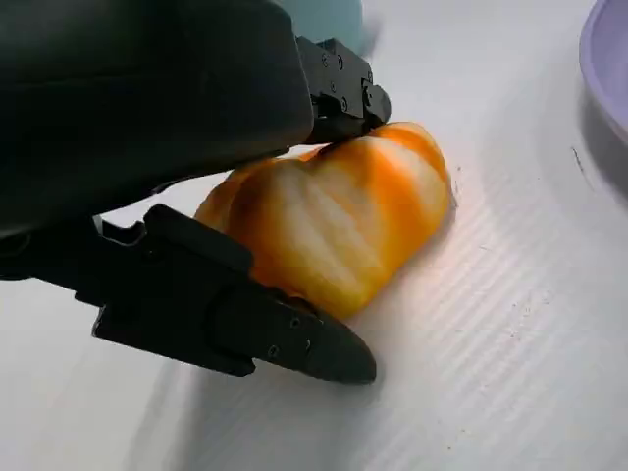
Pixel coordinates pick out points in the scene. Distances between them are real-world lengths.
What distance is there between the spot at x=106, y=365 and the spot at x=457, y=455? 0.173 meters
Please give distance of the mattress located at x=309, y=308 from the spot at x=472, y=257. I can't see the mattress here.
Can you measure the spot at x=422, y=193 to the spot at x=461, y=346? 0.051 meters
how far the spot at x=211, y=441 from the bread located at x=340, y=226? 0.092 meters
